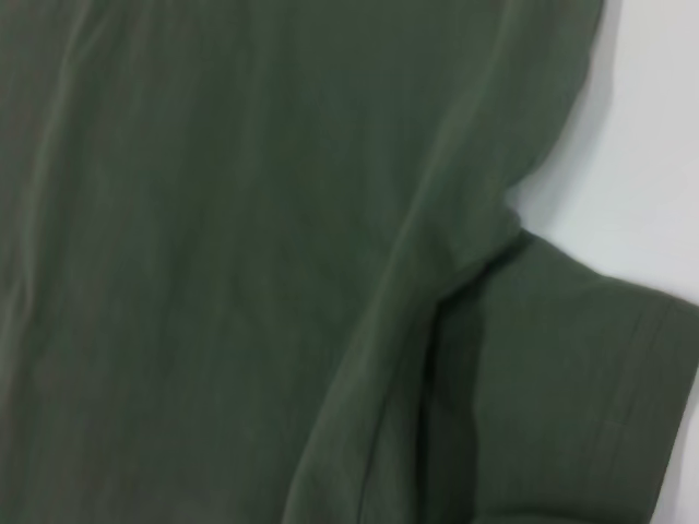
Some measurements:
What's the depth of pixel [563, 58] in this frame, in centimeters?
24.6 centimeters
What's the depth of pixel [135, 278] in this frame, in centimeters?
27.6 centimeters
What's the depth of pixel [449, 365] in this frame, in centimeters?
22.1 centimeters
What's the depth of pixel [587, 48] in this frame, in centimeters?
24.6 centimeters
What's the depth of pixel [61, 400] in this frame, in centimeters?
26.4 centimeters
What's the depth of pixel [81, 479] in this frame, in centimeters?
24.9 centimeters
